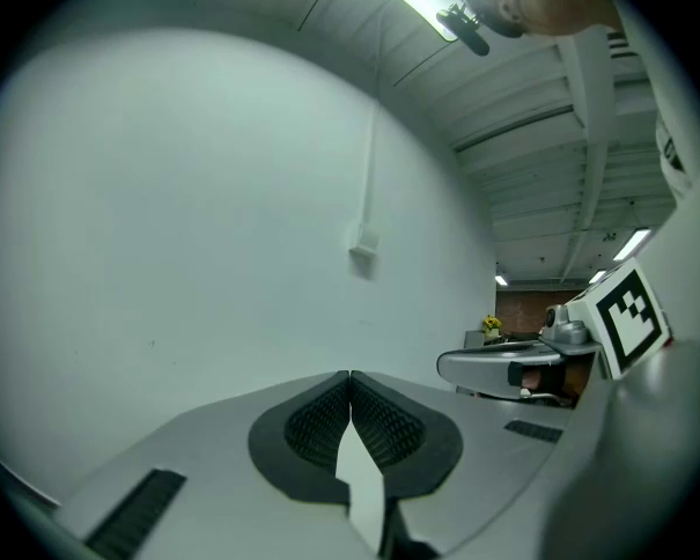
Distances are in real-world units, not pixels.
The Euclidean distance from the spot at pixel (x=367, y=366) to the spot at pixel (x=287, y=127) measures 84 centimeters.
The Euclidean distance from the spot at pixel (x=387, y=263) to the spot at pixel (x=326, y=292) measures 27 centimeters.
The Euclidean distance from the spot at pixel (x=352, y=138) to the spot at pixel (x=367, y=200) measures 28 centimeters.
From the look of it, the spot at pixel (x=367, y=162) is 61 centimeters from the camera.
